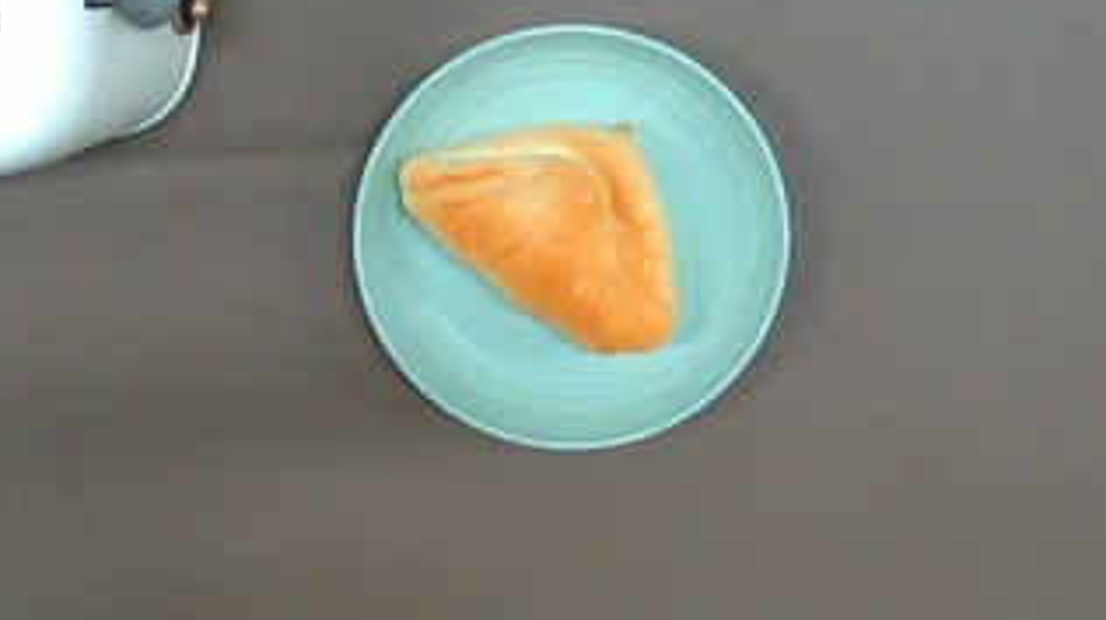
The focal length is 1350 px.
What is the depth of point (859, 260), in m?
0.639
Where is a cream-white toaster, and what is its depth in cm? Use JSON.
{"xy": [22, 19], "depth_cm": 46.0}
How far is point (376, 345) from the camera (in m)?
0.653
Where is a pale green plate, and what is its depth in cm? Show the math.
Pixel: (481, 355)
Edges: (355, 236), (789, 236)
Size in pixels = 789 − 355 = 434 px
Real size ≈ 20.0 cm
Depth = focal length × real size / size in pixels = 1350 × 20.0 / 434 = 62.2 cm
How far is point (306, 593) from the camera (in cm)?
68.2
